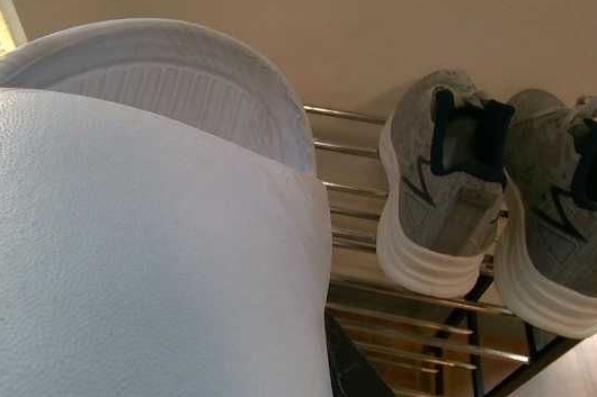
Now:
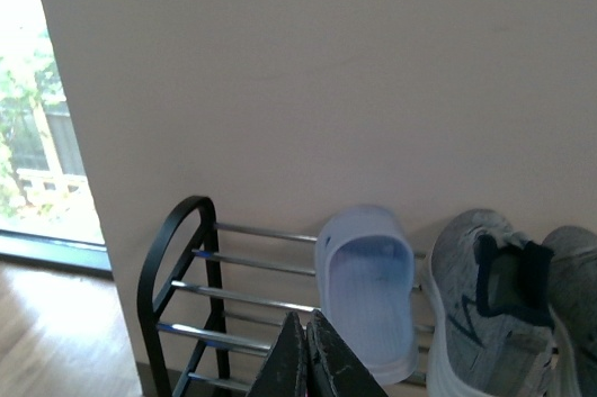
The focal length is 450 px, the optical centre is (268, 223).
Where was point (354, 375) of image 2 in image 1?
on the gripper
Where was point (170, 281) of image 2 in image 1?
hidden
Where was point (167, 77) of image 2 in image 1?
out of view
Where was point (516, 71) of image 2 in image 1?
out of view
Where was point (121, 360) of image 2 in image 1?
hidden
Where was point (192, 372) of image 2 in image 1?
hidden
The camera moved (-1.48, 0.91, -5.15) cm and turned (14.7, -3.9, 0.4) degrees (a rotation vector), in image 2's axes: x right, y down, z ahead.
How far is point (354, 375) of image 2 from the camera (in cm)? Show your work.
Same point in image 1: it moves with the camera, so can't triangulate
Depth ≈ 7.7 cm
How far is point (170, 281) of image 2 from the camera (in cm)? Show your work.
Same point in image 1: hidden, so can't triangulate
Depth ≈ 48.9 cm
